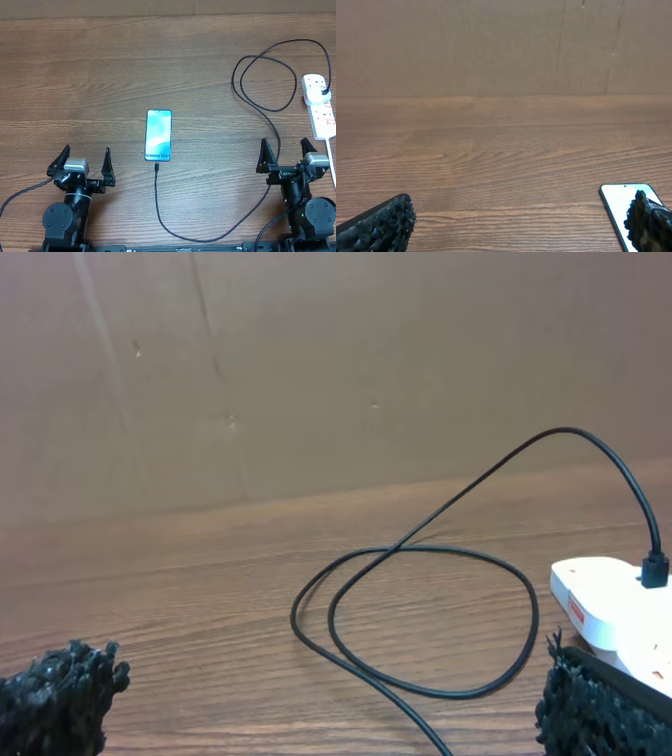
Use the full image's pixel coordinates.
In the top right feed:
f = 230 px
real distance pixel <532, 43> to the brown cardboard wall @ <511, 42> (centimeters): 5.1
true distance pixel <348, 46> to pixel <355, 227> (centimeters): 60.9
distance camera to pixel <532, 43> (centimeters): 55.1
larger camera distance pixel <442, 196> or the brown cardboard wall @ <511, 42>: brown cardboard wall @ <511, 42>
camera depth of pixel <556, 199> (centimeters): 30.6
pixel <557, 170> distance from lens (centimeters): 35.6
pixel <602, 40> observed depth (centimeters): 54.9
